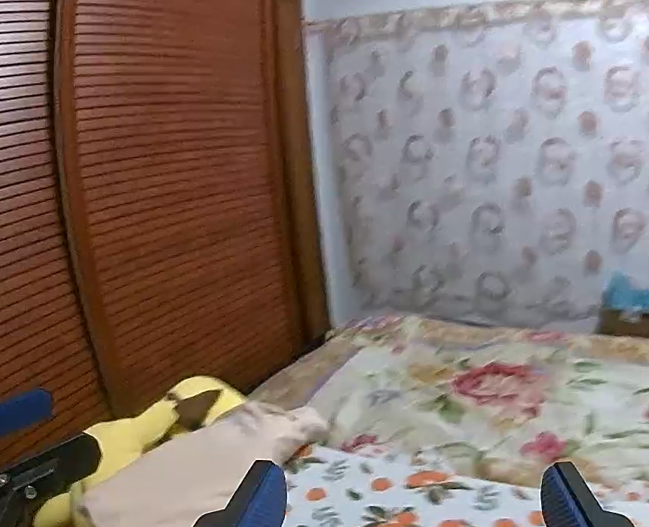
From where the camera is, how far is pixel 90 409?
918 mm

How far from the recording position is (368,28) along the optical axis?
2.12 m

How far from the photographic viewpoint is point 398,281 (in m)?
2.30

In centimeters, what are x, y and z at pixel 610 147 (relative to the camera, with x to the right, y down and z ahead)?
(112.9, -53.4, 162.7)

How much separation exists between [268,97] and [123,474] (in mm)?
1172

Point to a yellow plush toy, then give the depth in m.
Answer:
(145, 424), 0.699 m

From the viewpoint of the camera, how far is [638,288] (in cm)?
164.1

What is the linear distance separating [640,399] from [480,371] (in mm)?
435

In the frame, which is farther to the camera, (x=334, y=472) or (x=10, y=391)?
(x=10, y=391)

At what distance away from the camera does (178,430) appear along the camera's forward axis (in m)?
0.73

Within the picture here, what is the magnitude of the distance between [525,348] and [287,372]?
0.69 metres

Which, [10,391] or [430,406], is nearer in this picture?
[10,391]

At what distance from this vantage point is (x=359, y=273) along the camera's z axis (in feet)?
7.95

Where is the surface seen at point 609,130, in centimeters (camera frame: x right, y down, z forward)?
(112.1, -60.5, 161.7)

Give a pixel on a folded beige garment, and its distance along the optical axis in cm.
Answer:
(176, 488), 45.5 cm

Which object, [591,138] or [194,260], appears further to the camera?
[591,138]

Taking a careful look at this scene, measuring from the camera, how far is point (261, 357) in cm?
139.3

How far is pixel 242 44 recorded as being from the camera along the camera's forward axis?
4.178ft

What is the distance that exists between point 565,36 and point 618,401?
5.047ft
